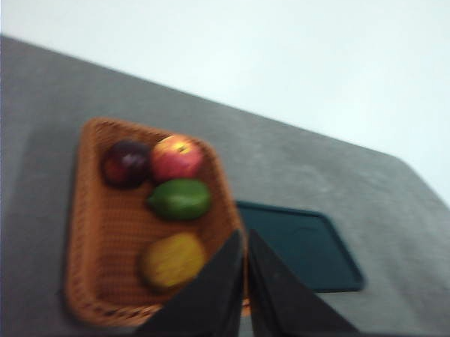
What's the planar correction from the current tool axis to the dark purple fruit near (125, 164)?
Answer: To line the gripper up with the dark purple fruit near (125, 164) in its own frame, it should move 15.3 centimeters to the left and 8.8 centimeters down.
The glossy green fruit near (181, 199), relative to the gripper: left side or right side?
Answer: Left, no doubt.
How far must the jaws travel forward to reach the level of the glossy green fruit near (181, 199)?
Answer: That'd be 28.3 centimeters.
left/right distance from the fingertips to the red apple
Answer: Roughly 9.4 centimeters to the left for the red apple.
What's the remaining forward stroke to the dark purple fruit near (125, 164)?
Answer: Estimated 29.7 centimeters.
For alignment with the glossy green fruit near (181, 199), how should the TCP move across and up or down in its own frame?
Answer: Aligning the claw with the glossy green fruit near (181, 199) in the tool frame takes 8.3 centimeters to the left and 13.1 centimeters down.
